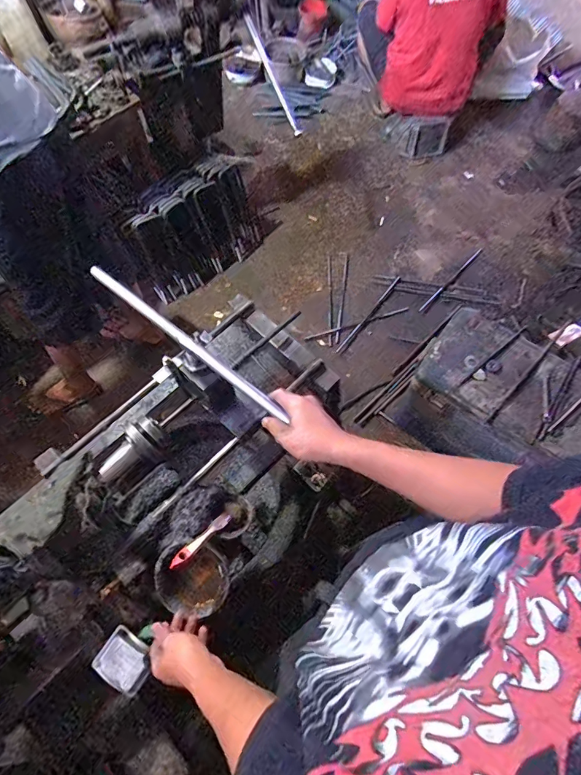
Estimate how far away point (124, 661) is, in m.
0.68
